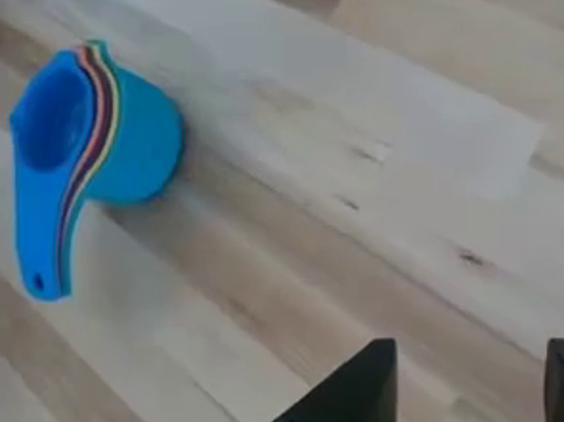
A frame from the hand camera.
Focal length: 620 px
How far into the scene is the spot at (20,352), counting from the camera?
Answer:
Depth: 19 in.
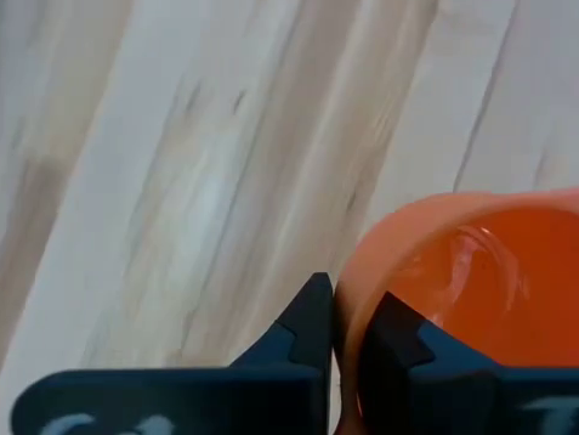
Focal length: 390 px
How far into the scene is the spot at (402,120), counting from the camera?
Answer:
Depth: 9 in.
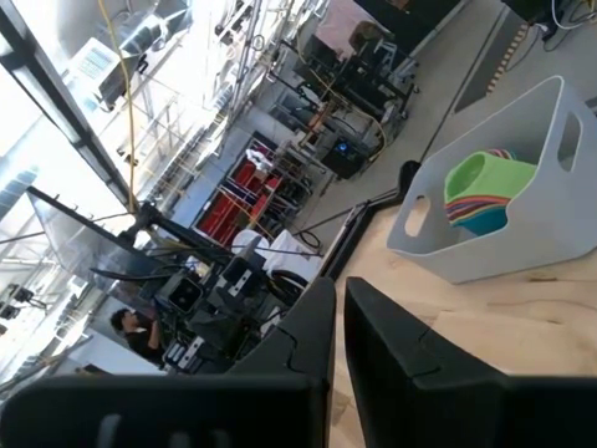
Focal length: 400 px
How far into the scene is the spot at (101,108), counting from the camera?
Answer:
Depth: 119 in.
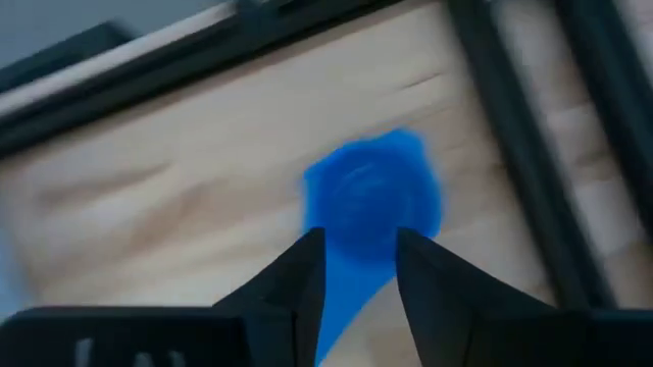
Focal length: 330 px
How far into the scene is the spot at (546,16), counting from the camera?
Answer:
Depth: 8 in.
